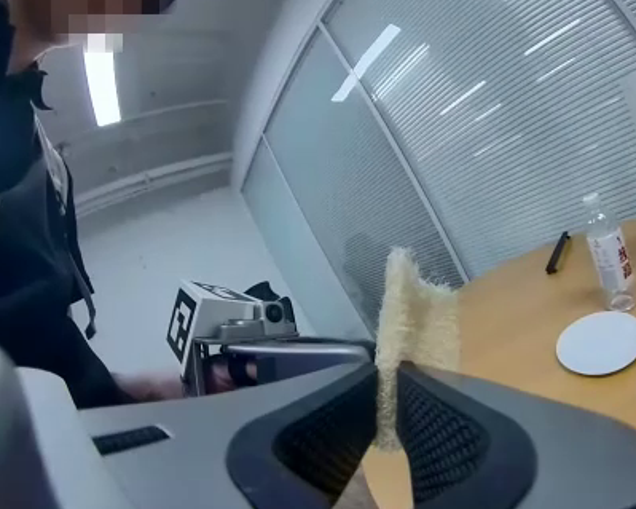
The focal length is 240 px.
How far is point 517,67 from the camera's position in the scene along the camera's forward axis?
516 millimetres

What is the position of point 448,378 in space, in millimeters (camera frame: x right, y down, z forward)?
(48, 50, 79)

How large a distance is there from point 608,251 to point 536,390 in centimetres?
26.5

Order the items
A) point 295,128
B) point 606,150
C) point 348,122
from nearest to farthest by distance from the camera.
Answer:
point 606,150, point 348,122, point 295,128

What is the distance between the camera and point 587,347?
22.0cm

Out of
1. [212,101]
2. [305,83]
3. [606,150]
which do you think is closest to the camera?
[606,150]

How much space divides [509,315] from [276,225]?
2253mm

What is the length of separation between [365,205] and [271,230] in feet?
4.75

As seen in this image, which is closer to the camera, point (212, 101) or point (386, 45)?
point (386, 45)

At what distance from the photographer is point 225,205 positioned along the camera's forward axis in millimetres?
3013

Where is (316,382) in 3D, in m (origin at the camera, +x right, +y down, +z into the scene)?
(-0.002, 0.048, 0.088)

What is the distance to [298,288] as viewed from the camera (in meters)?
2.69

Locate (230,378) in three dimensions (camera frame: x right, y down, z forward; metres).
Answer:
(-0.071, 0.095, 0.182)

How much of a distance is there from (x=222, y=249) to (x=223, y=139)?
4.141 ft

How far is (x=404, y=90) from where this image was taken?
3.030ft

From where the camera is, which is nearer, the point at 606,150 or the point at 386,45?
the point at 606,150

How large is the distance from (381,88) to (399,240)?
0.82 metres

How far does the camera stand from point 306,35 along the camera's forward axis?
3.977 feet

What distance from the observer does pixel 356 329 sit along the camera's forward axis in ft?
6.95

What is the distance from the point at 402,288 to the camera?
111 mm

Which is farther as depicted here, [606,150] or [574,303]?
[606,150]

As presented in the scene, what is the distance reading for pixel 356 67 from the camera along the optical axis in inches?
42.34

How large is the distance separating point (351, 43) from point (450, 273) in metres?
1.36
